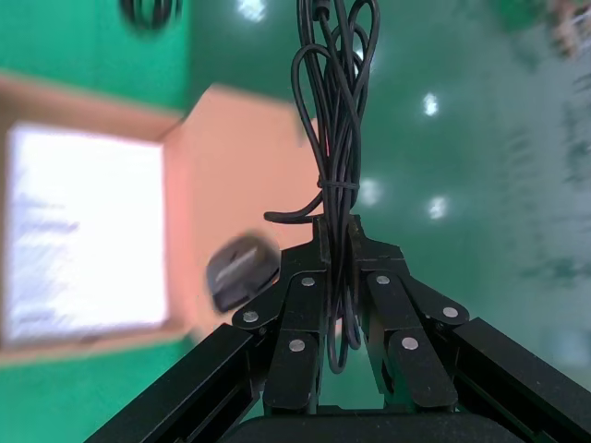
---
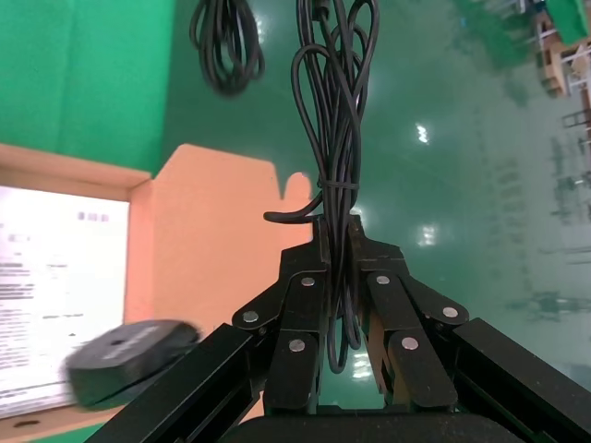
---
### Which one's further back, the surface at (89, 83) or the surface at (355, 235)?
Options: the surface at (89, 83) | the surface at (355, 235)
the surface at (89, 83)

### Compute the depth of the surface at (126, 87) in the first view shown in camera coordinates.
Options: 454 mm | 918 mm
454 mm

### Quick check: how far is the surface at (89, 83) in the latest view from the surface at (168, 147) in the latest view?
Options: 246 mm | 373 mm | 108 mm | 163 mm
108 mm

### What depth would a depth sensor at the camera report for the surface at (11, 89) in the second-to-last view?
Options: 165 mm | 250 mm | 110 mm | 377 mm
377 mm

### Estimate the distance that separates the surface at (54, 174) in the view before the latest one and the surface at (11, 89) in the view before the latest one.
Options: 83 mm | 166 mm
83 mm

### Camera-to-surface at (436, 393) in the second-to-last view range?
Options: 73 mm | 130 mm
73 mm

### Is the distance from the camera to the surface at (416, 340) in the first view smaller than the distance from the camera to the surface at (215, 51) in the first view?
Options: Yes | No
Yes

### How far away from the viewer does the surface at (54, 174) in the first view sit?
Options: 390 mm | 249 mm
390 mm

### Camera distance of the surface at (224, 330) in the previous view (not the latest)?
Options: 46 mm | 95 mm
95 mm

